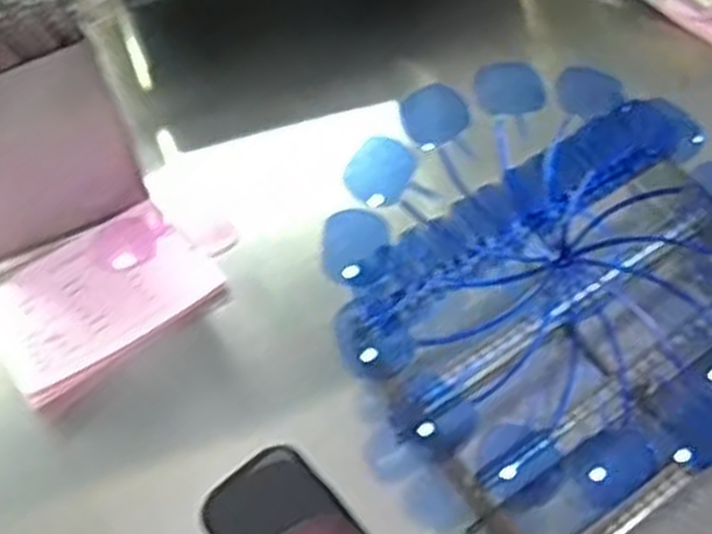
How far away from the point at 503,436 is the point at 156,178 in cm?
41.0

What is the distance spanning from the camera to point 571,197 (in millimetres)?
716

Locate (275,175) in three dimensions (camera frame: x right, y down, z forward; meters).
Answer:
(-0.073, -0.090, 0.895)

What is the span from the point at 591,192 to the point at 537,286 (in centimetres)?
11.0

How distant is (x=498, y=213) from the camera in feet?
2.29

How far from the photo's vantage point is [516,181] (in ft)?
2.33

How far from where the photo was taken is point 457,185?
27.54 inches

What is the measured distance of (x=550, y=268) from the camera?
0.68 metres

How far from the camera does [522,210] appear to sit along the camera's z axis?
704 mm

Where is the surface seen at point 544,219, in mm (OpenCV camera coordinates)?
(146, -38, 702)

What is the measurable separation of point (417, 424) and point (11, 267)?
1.266ft

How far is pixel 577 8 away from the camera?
1.06 meters

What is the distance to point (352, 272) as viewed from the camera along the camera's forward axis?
697mm

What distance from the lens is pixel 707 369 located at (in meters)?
0.69

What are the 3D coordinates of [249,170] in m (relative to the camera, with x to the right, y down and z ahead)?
(-0.097, -0.094, 0.897)
